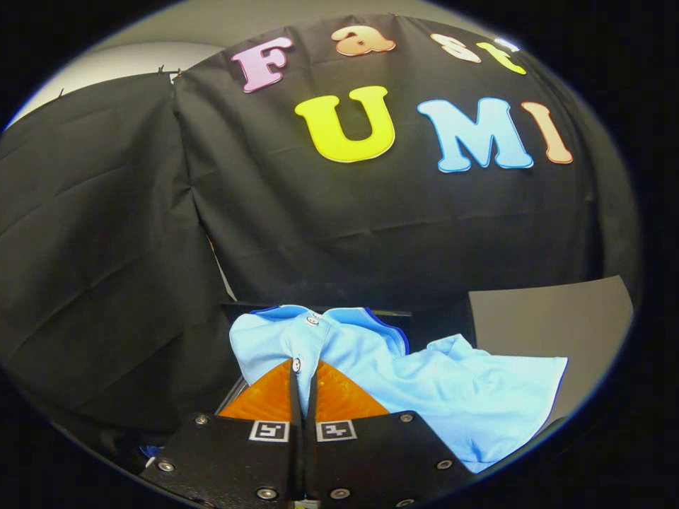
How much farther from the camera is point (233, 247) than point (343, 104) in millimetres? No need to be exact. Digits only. 174
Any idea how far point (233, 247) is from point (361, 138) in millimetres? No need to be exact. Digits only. 655
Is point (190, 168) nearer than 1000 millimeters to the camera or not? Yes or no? yes
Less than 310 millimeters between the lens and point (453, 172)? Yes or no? no
